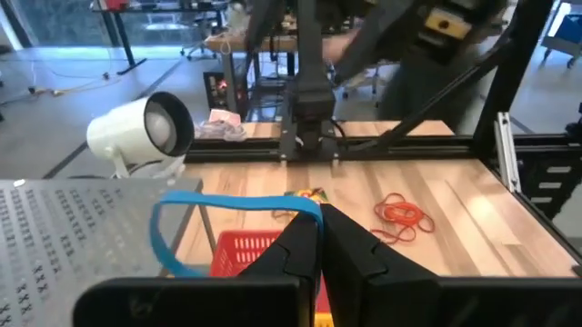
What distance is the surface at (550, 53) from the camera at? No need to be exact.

~3553 mm.

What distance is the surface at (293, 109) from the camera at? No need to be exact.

~556 mm.

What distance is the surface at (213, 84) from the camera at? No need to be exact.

~2426 mm.

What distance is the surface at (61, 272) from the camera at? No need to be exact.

~226 mm.

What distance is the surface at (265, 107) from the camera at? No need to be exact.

~2392 mm.

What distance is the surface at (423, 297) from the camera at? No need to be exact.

~38 mm.

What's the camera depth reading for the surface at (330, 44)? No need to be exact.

~543 mm.

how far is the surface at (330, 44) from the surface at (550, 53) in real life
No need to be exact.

~4454 mm.

